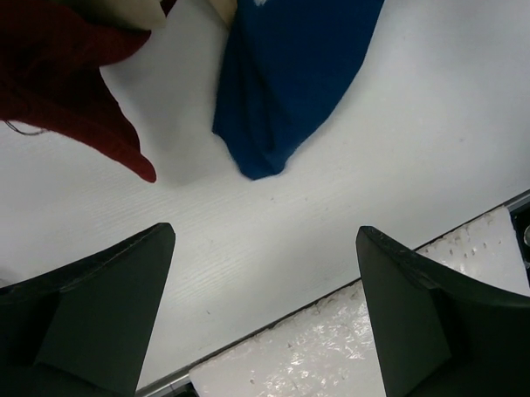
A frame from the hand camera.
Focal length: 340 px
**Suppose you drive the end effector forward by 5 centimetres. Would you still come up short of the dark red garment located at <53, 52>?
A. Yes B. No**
B

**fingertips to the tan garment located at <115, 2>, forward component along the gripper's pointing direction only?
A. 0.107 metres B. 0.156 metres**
A

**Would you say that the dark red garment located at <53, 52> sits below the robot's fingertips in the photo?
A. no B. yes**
A

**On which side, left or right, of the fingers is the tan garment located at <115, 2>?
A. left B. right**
A

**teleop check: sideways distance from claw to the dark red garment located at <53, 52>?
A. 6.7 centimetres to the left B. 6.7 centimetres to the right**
A

